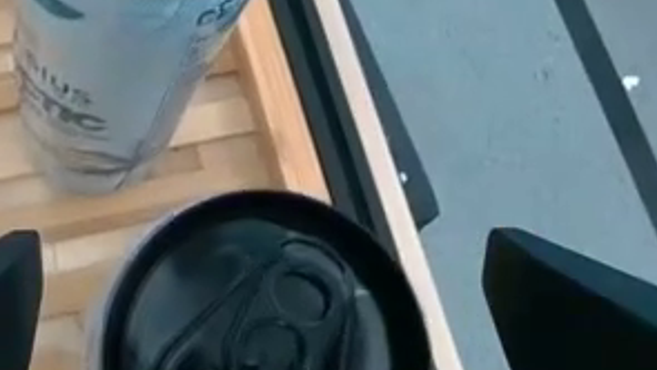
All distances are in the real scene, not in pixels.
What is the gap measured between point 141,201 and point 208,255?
0.16 meters

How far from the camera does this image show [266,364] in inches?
4.77

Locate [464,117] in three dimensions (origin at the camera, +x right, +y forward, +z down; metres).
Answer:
(0.230, 1.321, -0.120)

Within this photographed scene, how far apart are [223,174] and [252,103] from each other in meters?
0.03

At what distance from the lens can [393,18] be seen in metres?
1.32

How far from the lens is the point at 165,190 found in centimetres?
28.0

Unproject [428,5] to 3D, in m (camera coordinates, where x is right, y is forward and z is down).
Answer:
(0.178, 1.356, -0.328)

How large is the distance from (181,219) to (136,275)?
0.038 ft

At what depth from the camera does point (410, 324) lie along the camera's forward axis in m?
0.13

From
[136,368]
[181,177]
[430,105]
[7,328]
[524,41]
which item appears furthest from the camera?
[524,41]

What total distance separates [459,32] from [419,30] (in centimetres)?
8.1

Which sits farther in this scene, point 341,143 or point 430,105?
point 430,105

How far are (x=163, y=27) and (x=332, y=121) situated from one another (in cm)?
16.7

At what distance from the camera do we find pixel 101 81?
163 mm

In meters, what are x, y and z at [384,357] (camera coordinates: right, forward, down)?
(0.009, 0.128, 0.029)

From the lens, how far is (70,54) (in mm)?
152

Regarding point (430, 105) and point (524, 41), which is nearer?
point (430, 105)

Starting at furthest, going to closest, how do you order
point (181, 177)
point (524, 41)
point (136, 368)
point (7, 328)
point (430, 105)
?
point (524, 41) → point (430, 105) → point (181, 177) → point (136, 368) → point (7, 328)

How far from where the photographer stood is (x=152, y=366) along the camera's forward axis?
0.11 m

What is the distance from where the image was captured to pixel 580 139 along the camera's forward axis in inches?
55.41

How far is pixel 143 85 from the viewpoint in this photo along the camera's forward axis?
16.7 cm

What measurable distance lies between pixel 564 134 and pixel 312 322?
134.4 centimetres

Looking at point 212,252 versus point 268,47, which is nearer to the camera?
point 212,252
